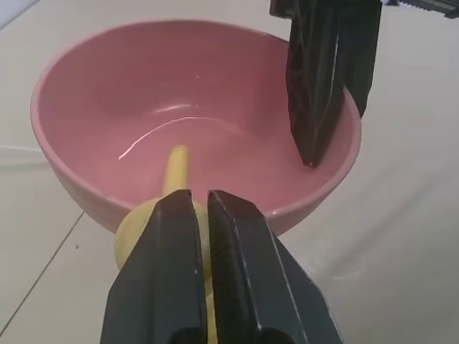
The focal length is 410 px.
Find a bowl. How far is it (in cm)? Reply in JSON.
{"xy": [183, 106], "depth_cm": 21.8}
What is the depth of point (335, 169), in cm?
14.8
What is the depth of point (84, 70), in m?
0.190
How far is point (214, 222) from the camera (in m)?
0.085
